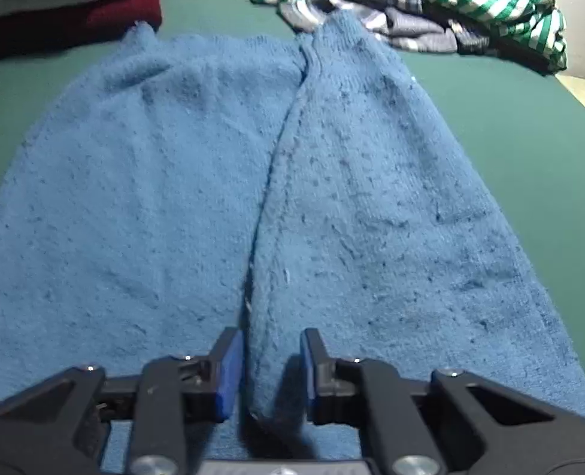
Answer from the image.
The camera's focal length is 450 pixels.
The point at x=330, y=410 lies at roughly 10 centimetres from the camera.
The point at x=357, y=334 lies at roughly 19 centimetres from the camera.
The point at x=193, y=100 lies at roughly 29 centimetres from the camera.
